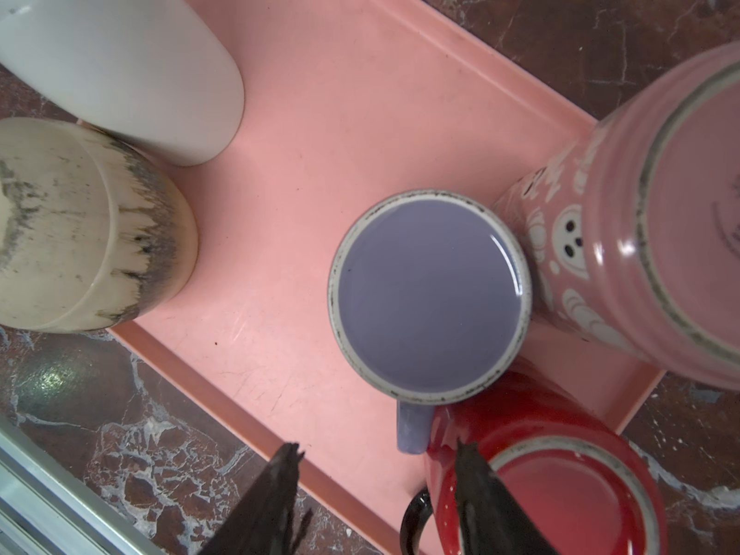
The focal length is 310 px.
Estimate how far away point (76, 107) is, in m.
0.141
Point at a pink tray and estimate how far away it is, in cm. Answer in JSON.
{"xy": [385, 105], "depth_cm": 19.8}
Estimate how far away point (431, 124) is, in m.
0.196
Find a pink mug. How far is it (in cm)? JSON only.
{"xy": [669, 224], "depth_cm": 7.8}
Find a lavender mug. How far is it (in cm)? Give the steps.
Pixel: (428, 276)
Endpoints: (376, 205), (483, 388)
Apparent size = √((483 − 376)² + (388 − 205)²) = 212 px
True size ≈ 7.3 cm
Depth = focal length × true size ÷ apparent size = 310 × 7.3 ÷ 212 = 10.7 cm
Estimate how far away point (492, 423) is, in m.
0.122
